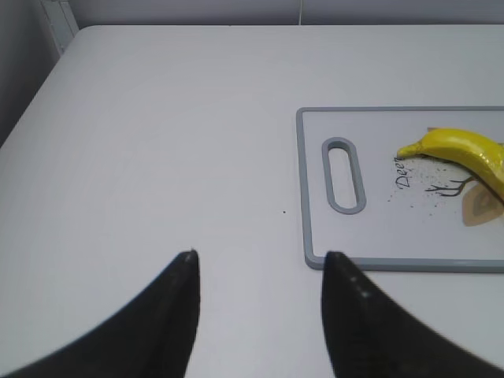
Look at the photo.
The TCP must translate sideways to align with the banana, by 8.8 in to the right.
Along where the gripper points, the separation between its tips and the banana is 11.7 in.
